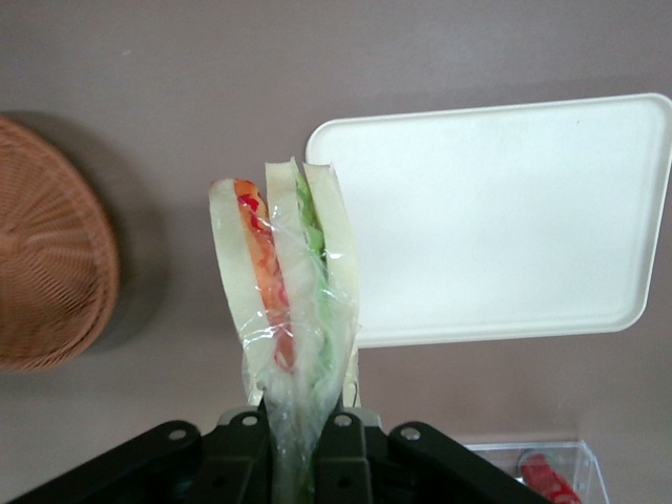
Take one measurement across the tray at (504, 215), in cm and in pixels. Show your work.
Actual size ≈ 27.0 cm
Edge pixels: (487, 109), (506, 338)
Apparent size = √((506 - 487)² + (338 - 109)²) = 230 px
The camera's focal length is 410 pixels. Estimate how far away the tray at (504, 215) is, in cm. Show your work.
Depth = focal length × actual size / apparent size = 410 × 27.0 / 230 = 48.1 cm
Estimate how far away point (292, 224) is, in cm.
15.0
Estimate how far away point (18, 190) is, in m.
0.446
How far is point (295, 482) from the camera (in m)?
0.115
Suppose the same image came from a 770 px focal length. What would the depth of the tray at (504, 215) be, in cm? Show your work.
Depth = focal length × actual size / apparent size = 770 × 27.0 / 230 = 90.4 cm
